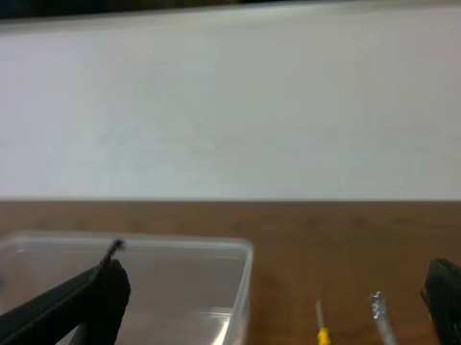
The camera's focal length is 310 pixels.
Compared with the fingertips, the container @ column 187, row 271 sits off to the side by 0.10 m left.
The along-axis distance from the fingertips to the container works out to 0.20 m.
